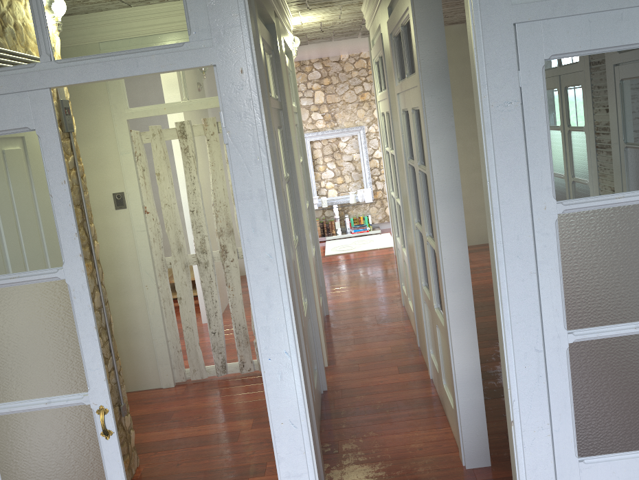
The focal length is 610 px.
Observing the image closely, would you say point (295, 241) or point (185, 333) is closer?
point (295, 241)

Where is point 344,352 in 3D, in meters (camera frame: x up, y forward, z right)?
(-0.96, 5.28, 0.22)

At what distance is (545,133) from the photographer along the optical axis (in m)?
1.86

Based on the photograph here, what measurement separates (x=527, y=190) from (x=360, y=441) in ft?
7.94

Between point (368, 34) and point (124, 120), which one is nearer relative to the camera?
point (124, 120)

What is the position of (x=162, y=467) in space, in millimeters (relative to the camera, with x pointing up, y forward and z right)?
(-1401, 3876, -970)

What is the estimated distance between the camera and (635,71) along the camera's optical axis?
183 cm

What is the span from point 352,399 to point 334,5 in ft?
11.2

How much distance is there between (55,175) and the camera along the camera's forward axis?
1.92 m

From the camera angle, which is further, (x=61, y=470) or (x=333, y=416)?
(x=333, y=416)

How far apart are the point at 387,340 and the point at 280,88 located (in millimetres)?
2452

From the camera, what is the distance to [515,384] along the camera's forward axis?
6.64 feet

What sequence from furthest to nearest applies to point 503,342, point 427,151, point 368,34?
point 368,34 > point 427,151 > point 503,342

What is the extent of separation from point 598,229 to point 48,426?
1.93 m

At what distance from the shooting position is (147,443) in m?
4.20

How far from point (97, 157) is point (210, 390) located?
6.66 ft

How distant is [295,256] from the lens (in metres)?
3.88

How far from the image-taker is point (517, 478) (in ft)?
6.94

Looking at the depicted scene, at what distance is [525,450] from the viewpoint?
206 centimetres

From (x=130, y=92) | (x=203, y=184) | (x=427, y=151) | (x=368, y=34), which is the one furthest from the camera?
(x=130, y=92)

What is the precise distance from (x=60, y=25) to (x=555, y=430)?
2.05 meters

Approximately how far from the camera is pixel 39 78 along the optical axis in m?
1.85

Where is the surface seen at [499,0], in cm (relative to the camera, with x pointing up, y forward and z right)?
(72, 178, 54)
